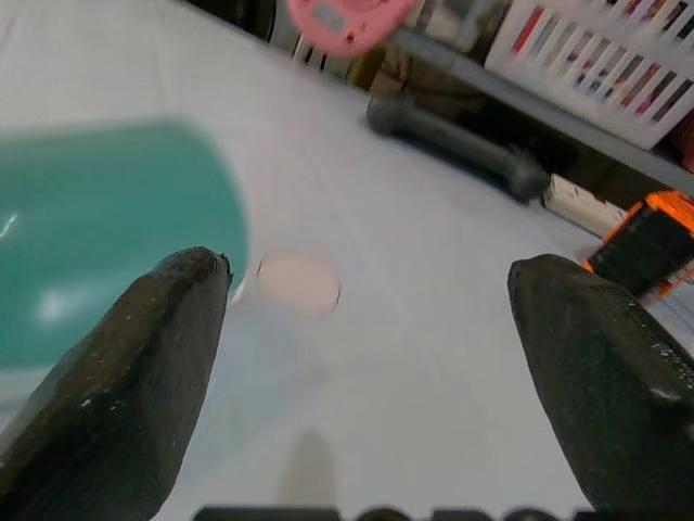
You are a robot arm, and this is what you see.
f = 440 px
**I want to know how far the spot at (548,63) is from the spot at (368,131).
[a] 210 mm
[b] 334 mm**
a

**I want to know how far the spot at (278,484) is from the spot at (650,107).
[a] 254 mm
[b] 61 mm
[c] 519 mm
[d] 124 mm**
c

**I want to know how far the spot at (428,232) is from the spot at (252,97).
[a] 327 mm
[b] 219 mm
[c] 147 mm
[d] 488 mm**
b

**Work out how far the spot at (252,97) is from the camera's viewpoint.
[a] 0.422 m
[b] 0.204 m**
a

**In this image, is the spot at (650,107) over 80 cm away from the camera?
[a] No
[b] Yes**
a

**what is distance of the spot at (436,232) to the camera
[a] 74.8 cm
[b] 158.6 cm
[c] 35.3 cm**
c

